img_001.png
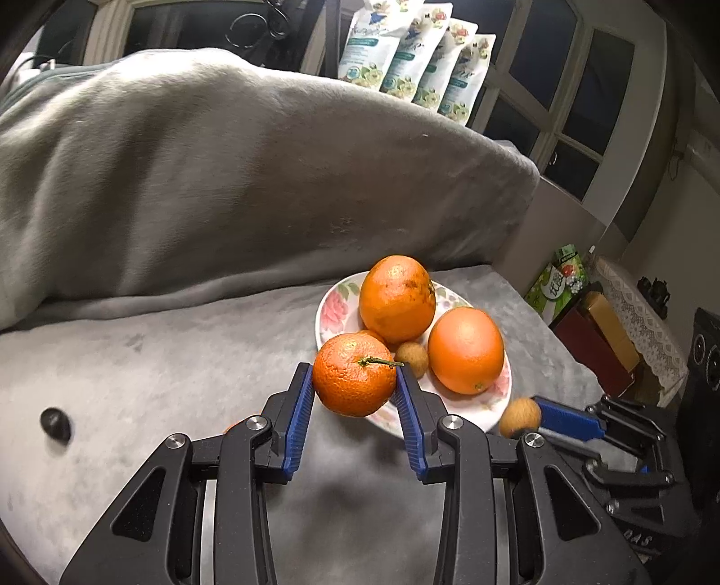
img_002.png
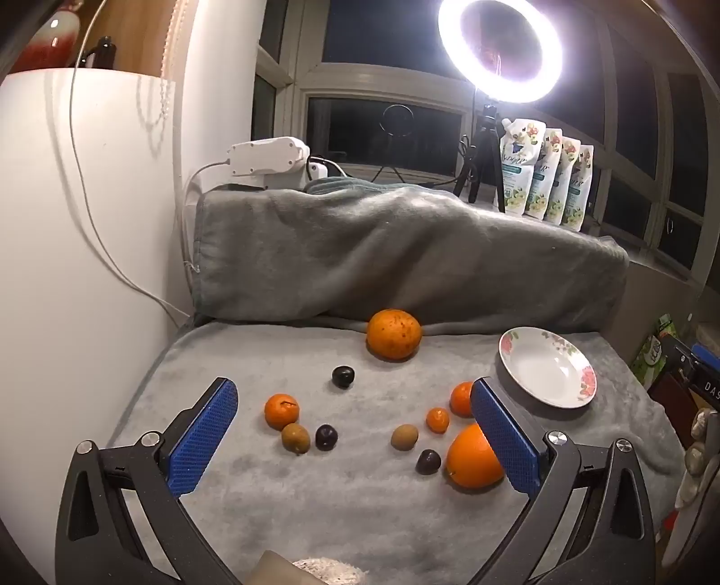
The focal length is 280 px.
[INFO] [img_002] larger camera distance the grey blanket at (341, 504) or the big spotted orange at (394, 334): big spotted orange
